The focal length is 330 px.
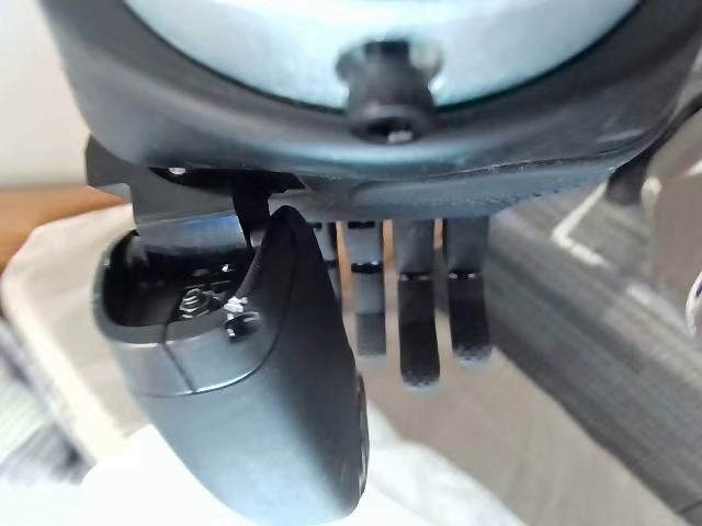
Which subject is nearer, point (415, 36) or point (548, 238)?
point (415, 36)

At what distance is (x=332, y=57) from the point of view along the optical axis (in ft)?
0.140

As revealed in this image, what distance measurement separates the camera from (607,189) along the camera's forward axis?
0.545 metres

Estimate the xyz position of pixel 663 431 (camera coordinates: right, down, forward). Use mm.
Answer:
(567, 305, 608)

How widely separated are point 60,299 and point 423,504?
40.4cm

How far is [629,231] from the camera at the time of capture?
54.8 cm

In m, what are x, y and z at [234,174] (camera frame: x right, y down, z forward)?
(-0.023, -0.017, 0.061)

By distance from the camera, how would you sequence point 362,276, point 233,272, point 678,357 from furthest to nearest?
1. point 678,357
2. point 362,276
3. point 233,272

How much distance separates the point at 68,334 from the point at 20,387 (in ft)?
0.267

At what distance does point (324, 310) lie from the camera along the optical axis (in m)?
0.073

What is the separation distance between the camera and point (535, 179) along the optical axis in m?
0.068

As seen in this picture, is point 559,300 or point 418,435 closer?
point 418,435

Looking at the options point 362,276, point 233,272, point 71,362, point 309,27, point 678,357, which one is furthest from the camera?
point 678,357

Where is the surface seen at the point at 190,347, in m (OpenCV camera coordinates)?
(-0.025, 0.012, 0.050)

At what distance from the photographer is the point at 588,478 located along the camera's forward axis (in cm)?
40.5

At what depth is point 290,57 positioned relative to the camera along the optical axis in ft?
0.140

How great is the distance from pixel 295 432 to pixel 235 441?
0.011 metres

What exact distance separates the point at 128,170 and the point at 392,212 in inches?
2.35

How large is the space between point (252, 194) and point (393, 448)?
0.338 m

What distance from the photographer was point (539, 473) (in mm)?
379

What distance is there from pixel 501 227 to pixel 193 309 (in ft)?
2.262

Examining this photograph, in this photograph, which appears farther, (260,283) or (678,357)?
(678,357)

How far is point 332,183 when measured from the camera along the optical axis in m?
0.073
